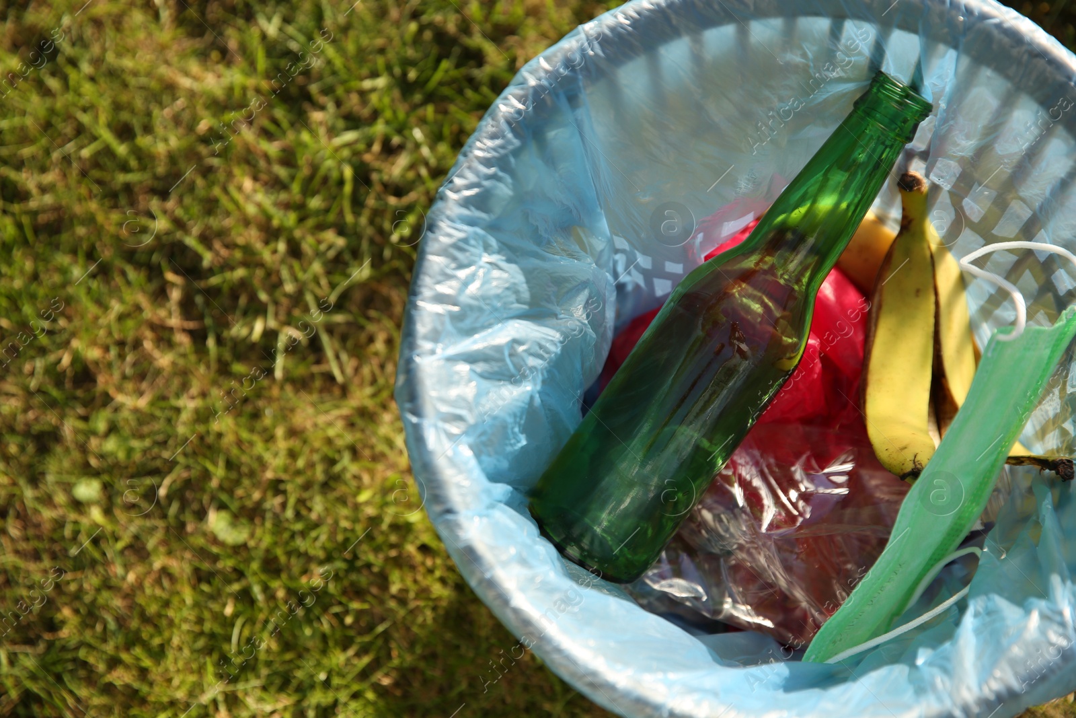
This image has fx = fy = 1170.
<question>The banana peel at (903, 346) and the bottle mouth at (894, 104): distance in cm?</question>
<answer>Roughly 11.2 centimetres in a straight line.</answer>
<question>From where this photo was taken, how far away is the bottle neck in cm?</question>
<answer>The camera is 47.6 centimetres from the bottle neck.</answer>
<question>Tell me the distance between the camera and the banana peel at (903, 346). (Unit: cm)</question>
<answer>The depth is 51.6 centimetres.</answer>
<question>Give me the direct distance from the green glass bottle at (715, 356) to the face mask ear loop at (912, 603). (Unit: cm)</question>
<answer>About 13.3 centimetres.</answer>
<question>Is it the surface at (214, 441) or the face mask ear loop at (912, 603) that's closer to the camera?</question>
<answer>The face mask ear loop at (912, 603), by the look of it.</answer>
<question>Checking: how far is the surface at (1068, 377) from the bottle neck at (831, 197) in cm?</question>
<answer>Best guess: 12.5 centimetres.</answer>
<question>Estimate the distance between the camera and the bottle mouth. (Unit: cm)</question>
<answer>That's 46.0 centimetres.</answer>
